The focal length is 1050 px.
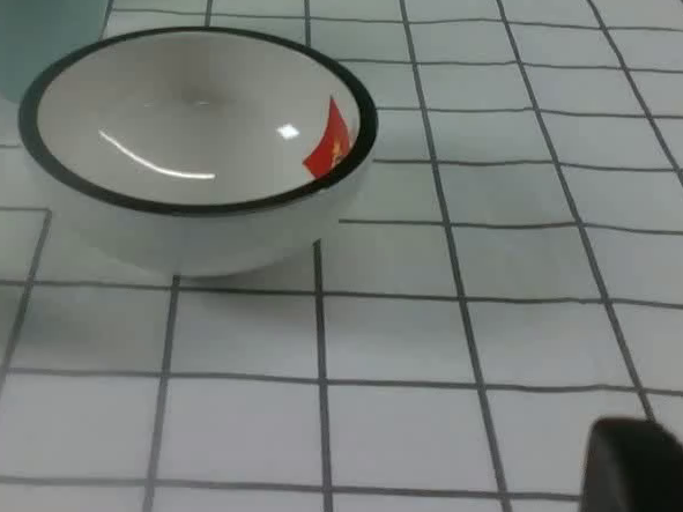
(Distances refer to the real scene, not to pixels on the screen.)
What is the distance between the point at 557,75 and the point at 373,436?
0.746ft

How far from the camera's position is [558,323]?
0.341m

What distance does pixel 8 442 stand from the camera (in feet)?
0.958

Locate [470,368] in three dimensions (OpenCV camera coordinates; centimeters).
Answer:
(3.9, 3.4, 32.3)

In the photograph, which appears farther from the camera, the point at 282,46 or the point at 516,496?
the point at 282,46

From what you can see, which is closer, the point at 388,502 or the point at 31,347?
the point at 388,502

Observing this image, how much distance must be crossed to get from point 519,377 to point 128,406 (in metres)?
0.117

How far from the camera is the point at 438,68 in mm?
464

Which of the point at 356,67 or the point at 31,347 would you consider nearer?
the point at 31,347

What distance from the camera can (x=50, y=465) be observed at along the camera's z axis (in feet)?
0.939

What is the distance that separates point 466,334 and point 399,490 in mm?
66

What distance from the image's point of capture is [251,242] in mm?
304

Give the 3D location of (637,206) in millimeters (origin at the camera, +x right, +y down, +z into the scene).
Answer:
(109, -19, 392)

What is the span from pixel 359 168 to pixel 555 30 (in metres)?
0.224

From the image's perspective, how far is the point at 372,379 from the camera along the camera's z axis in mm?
317

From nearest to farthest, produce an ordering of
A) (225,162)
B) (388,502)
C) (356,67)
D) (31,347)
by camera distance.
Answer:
(388,502) → (31,347) → (225,162) → (356,67)

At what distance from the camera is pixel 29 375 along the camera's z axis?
0.312 meters

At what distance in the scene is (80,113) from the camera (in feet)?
1.110

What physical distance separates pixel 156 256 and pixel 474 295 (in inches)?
4.23

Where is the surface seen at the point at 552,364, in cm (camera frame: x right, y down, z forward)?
(6.5, 3.3, 32.5)

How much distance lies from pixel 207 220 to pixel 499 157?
0.159 m

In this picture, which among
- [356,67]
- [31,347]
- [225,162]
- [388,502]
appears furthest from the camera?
[356,67]

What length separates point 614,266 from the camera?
364mm
